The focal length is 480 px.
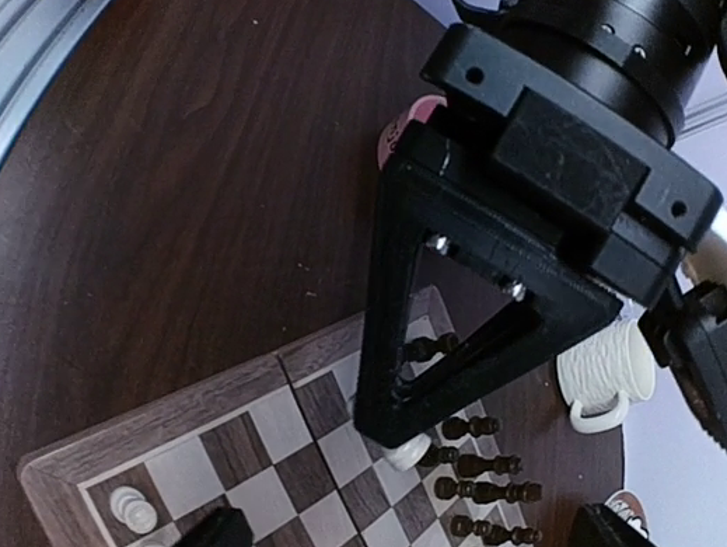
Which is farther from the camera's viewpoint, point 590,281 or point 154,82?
point 154,82

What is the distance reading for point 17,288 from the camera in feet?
0.622

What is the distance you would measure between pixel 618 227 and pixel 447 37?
1.96 inches

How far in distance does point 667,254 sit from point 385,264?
66mm

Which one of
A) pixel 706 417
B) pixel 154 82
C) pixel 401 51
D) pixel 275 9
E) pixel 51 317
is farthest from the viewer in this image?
pixel 401 51

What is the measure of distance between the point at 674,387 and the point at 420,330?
0.460 metres

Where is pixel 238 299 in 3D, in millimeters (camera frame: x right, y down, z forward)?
(-72, 15, 269)

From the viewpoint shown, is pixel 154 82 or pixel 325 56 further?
pixel 325 56

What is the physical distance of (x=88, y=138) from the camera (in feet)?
0.757

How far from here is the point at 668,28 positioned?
0.090 m

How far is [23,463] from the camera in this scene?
0.507 ft

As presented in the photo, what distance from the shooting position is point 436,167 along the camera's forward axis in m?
0.104

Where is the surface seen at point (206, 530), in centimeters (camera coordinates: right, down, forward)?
(-3.2, 5.0, 8.1)

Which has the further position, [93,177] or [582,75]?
[93,177]

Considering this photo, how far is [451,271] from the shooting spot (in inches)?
15.75

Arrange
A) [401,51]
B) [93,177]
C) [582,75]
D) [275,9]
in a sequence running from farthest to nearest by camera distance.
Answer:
[401,51] > [275,9] > [93,177] > [582,75]

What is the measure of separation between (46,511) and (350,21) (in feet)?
1.439

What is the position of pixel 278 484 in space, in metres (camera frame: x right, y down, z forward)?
(-0.045, 0.106, 0.223)

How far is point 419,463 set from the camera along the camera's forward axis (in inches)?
11.19

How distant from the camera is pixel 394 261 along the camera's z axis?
116 mm

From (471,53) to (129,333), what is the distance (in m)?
0.211

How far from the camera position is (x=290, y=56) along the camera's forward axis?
0.347 meters

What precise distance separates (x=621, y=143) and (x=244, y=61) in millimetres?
304
